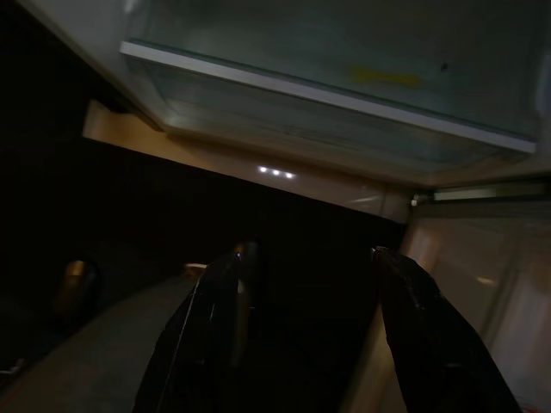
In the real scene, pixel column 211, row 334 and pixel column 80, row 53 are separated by 28.5 cm, point to point.
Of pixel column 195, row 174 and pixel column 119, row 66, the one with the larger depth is pixel column 195, row 174.
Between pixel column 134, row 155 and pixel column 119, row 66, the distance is 30.4 cm.
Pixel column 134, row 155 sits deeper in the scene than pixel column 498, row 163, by 25.4 cm.
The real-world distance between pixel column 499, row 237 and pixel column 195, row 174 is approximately 46.0 cm.
